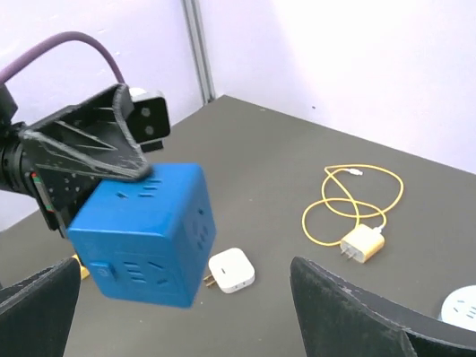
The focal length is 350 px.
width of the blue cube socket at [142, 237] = 8 centimeters
